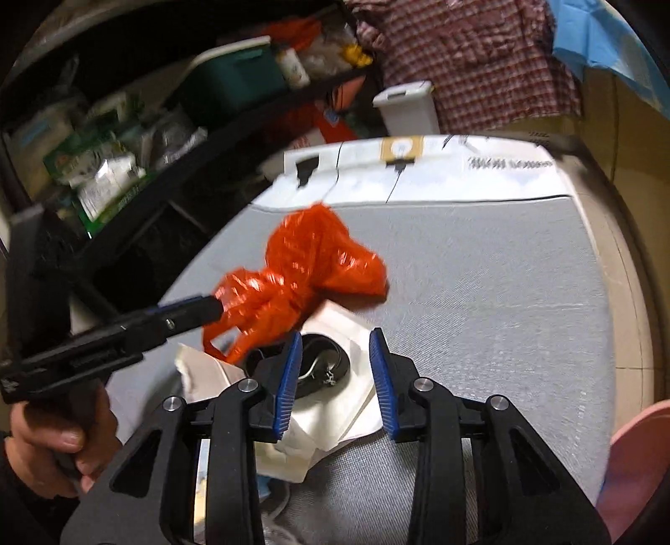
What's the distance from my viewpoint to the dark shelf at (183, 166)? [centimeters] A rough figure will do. 32 centimeters
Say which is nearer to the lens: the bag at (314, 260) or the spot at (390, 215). the bag at (314, 260)
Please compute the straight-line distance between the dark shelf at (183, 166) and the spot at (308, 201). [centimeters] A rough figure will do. 21 centimeters
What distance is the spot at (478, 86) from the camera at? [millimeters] 651 millimeters
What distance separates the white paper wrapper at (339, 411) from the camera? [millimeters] 131 millimeters
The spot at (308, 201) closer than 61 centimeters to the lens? yes
